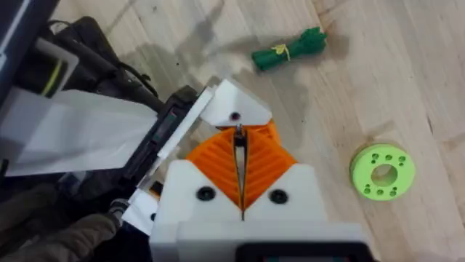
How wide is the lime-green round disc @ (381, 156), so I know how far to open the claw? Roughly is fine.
9 centimetres
